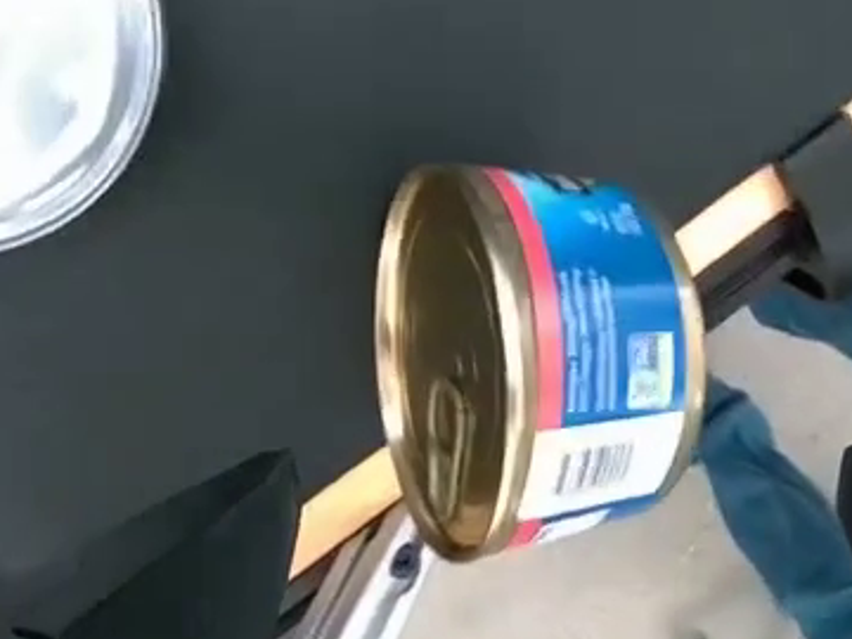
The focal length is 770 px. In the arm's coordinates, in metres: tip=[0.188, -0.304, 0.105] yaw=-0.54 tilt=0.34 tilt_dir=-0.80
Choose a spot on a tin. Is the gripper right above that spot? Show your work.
Tin: pixel (540, 356)
Spot straight below the gripper: (503, 403)
Offset right in the image ≈ 0.007 m
Offset up in the image ≈ 0.008 m
Image right, in the arm's axes = (cos(yaw), sin(yaw)) = (cos(-0.54), sin(-0.54)) = (0.858, -0.514)
Image up, in the arm's axes = (-sin(yaw), cos(yaw)) = (0.514, 0.858)
Move = offset right × image right + offset up × image up = 0.007 × (0.858, -0.514) + 0.008 × (0.514, 0.858) = (0.010, 0.003) m
Target = tip + move = (0.188, -0.304) + (0.010, 0.003) = (0.198, -0.301) m
Length of the move = √(0.010² + 0.003²) = 0.010 m
Lined up (within 0.02 m)? 0.010 < 0.02, so yes
